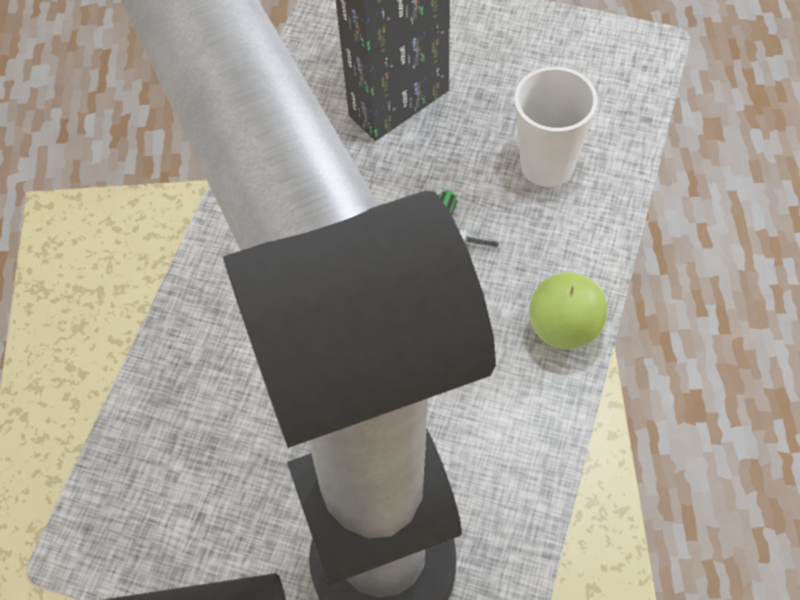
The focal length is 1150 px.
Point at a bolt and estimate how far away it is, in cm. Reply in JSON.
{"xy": [478, 240], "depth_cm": 97.8}
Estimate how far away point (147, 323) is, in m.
0.958
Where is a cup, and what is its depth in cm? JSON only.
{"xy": [552, 108], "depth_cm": 99.6}
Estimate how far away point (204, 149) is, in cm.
50.4
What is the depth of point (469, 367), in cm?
44.7
